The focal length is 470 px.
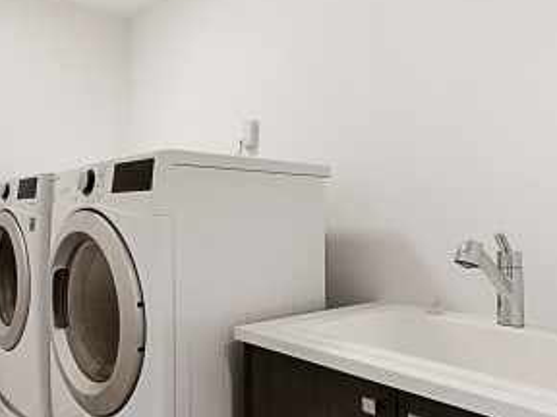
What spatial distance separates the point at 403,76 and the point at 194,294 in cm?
104

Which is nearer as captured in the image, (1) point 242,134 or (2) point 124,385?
(2) point 124,385

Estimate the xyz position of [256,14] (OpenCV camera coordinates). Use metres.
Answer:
(-0.12, -0.88, 2.12)

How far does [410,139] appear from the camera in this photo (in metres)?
1.66

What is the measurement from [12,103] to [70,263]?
1.30 meters

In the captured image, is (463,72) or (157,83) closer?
(463,72)

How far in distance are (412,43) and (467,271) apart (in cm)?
75

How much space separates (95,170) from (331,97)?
0.97 metres

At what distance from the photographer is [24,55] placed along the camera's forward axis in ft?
7.60

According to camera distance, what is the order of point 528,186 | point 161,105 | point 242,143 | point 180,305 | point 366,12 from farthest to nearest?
point 161,105 → point 242,143 → point 366,12 → point 528,186 → point 180,305

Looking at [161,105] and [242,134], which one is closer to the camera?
[242,134]

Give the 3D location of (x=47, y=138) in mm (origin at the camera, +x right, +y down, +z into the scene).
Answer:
(-1295, -395, 2418)

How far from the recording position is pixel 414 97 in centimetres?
165

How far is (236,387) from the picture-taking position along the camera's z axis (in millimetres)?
1265

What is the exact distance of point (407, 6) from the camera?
1658 millimetres

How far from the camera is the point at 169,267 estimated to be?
1.12 m

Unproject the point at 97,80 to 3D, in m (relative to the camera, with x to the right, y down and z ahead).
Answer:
(-1.11, -0.78, 2.67)

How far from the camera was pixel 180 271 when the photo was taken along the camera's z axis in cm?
115

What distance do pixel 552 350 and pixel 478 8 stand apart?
0.96 metres

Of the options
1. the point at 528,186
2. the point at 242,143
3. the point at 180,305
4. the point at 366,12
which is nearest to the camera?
the point at 180,305

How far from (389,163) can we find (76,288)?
1142mm

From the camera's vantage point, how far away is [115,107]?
2.78 metres

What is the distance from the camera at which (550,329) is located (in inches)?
54.2
